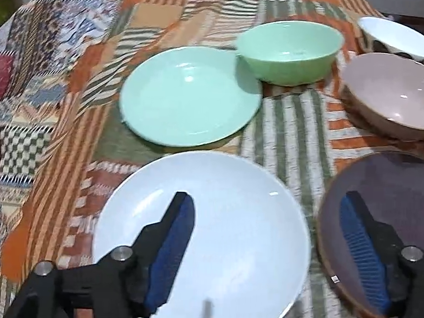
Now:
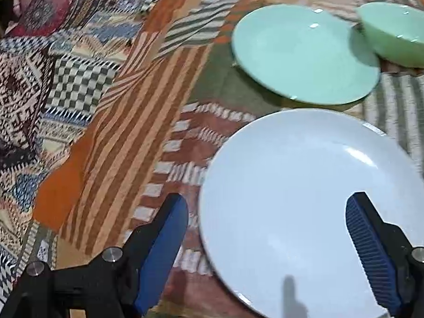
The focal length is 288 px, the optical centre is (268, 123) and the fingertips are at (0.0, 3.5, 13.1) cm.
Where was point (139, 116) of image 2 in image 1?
[60, 178]
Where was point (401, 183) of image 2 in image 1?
[274, 211]
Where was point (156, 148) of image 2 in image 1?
[71, 205]
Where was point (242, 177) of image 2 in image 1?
[125, 223]
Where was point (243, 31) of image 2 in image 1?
[129, 87]
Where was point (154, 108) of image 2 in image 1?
[70, 170]
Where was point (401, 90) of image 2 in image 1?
[283, 112]
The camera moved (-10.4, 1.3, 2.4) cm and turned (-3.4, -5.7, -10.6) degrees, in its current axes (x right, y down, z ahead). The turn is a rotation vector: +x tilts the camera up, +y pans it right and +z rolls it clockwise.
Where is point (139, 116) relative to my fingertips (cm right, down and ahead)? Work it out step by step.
Match in image 1: (60, 178)
Lens distortion: too large to triangulate
Depth by eye ≈ 30.7 cm
Right of the camera ≈ -14.9 cm
Down from the camera ≈ -0.7 cm
Offset = (right, down, depth) - fingertips = (-14.9, -0.7, 30.7) - (0.0, 3.5, 13.1) = (-14.9, -4.2, 17.6) cm
Between the fingers? no
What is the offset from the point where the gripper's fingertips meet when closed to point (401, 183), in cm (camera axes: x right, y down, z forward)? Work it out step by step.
Match in image 1: (274, 211)
Lens distortion: too large to triangulate
Depth by eye ≈ 24.0 cm
Right of the camera ≈ 12.2 cm
Down from the camera ≈ 5.6 cm
Offset = (right, down, depth) - fingertips = (12.2, 5.6, 24.0) - (0.0, 3.5, 13.1) = (12.2, 2.1, 10.9) cm
Between the fingers? no
